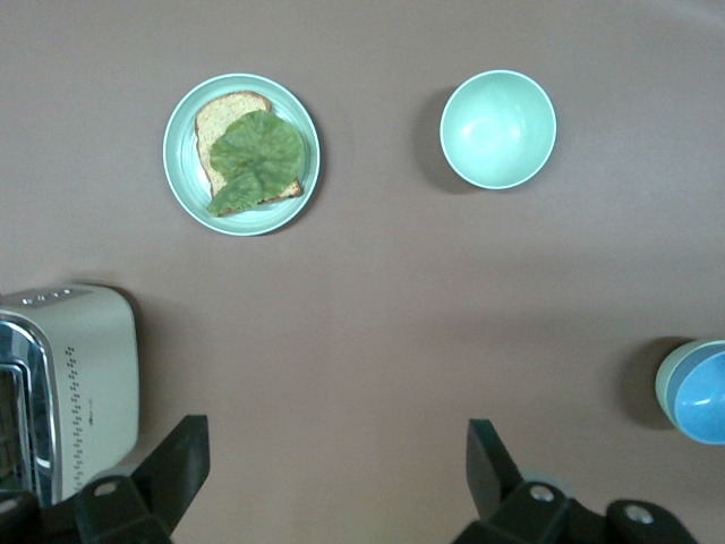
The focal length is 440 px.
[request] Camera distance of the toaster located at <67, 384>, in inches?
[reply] approx. 18.2 inches
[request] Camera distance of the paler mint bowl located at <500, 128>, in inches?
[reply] approx. 21.6 inches
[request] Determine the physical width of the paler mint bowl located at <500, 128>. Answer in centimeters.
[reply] approx. 13.6 centimeters
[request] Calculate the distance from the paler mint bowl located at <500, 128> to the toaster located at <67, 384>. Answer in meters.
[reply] approx. 0.578 meters
